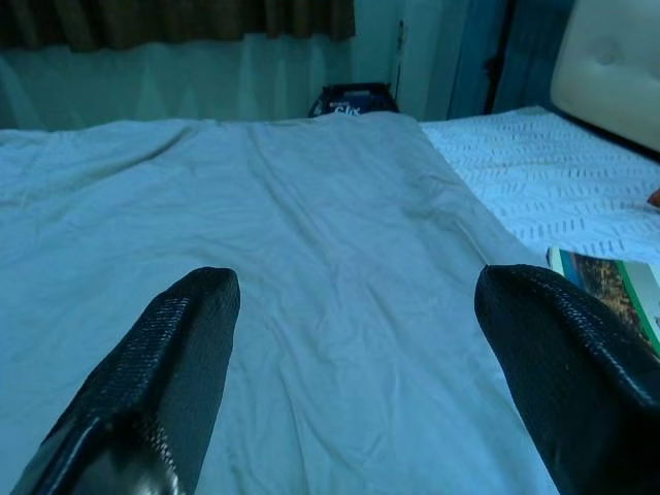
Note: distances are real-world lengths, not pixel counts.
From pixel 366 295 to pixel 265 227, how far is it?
232mm

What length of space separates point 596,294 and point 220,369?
0.619 metres

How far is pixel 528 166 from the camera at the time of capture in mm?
900

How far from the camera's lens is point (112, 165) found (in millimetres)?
842

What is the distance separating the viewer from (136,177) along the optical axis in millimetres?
816

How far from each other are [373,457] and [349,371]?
9.0cm

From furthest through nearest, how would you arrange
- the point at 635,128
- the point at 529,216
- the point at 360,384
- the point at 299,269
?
1. the point at 635,128
2. the point at 529,216
3. the point at 299,269
4. the point at 360,384

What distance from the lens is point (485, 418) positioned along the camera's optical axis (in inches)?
15.11

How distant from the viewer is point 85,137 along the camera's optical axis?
939mm

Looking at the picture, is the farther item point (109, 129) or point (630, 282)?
point (109, 129)

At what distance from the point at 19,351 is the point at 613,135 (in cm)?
126.0

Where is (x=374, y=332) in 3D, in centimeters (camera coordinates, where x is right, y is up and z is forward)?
(4.8, -9.1, 46.3)

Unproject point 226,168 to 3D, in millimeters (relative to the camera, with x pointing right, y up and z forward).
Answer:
(-217, 169, 859)

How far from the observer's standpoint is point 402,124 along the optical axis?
1024mm

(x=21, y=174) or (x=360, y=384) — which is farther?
(x=21, y=174)

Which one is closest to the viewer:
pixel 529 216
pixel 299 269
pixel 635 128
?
pixel 299 269

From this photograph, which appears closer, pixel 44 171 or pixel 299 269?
pixel 299 269

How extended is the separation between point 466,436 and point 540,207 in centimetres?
54.1

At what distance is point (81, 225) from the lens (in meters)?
0.676

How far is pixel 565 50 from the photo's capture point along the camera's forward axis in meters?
1.079

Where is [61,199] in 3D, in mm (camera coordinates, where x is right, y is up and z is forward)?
(-482, 92, 740)

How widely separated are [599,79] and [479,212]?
60.8 centimetres

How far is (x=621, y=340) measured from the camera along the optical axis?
65 millimetres
